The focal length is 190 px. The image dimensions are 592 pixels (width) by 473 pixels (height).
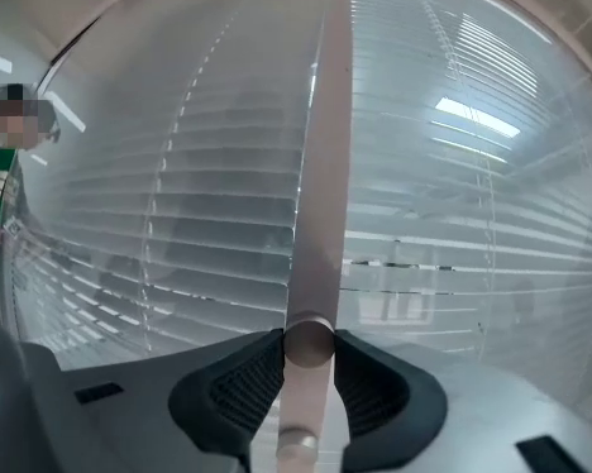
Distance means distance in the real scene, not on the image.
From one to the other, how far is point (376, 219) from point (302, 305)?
0.276ft

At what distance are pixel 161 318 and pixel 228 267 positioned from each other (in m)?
0.089

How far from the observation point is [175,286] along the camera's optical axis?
153 mm

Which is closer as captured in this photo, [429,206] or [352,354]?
[352,354]

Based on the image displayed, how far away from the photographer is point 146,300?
155 mm

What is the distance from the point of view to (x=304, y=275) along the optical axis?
0.106 m

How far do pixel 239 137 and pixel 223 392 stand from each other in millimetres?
176

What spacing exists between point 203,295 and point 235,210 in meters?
0.076

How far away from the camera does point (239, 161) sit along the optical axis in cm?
15.3

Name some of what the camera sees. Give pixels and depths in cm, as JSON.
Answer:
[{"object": "pale tilt wand", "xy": [308, 343], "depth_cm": 9.8}]

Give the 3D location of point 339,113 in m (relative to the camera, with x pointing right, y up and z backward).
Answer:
(0.028, 0.081, -0.110)

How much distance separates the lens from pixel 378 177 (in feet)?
0.456

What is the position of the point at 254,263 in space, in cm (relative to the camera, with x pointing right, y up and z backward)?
(-3.2, -2.1, -14.8)

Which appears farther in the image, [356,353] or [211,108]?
[211,108]

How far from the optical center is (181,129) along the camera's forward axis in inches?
6.32

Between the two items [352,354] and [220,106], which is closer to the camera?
[352,354]

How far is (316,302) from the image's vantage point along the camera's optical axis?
0.105 metres

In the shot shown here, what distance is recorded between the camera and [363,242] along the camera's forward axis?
0.453 ft
